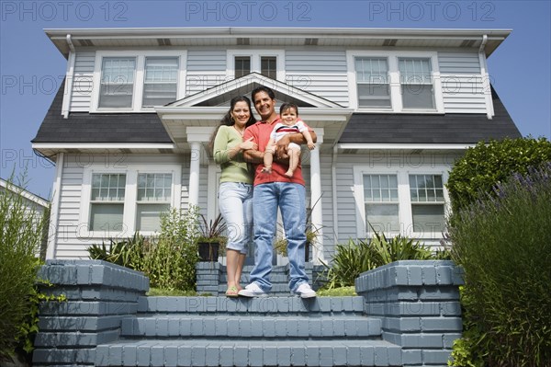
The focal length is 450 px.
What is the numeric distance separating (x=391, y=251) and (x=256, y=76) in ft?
17.5

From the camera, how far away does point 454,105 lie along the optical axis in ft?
38.0

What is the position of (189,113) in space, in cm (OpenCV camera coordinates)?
(-171, -139, 905)

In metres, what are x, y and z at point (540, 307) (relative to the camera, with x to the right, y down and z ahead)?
(1.46, 0.68, 2.50)

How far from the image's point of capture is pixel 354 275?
613 centimetres

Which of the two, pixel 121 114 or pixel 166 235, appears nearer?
pixel 166 235

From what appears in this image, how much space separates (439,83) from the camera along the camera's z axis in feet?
38.3

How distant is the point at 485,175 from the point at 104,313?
7.95m

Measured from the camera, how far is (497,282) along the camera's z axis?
2.61m

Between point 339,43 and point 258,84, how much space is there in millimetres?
3134

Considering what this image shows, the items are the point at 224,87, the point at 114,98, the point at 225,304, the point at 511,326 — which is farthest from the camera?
the point at 114,98

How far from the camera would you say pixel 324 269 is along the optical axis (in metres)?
7.75

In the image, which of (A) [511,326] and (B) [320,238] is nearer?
(A) [511,326]

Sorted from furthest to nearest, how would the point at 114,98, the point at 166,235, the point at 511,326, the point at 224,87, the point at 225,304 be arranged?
1. the point at 114,98
2. the point at 224,87
3. the point at 166,235
4. the point at 225,304
5. the point at 511,326

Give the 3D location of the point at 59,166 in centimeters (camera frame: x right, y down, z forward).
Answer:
(-499, -40, 1047)

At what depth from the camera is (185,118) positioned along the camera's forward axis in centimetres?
909

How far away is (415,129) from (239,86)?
4325mm

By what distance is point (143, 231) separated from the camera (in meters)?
10.3

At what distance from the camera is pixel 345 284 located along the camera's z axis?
6098 millimetres

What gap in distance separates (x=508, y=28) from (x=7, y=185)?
12441 mm

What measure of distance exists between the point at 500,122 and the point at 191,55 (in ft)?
26.1

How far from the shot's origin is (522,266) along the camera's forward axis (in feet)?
8.34

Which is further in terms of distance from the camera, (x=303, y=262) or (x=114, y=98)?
(x=114, y=98)
